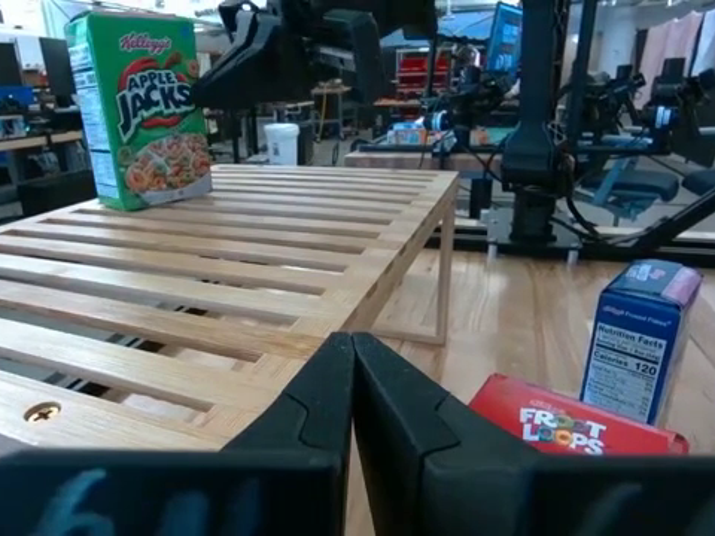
Q: If the robot was trying to centre the red box at [565, 426], did its aim overshoot to the right?
A) yes B) no
A: B
Q: Suppose a robot must pull the red box at [565, 426], not push it, so it ends up further off-centre in the image. Which side of the red box at [565, 426] should the gripper hold, right or left?
A) right B) left
A: A
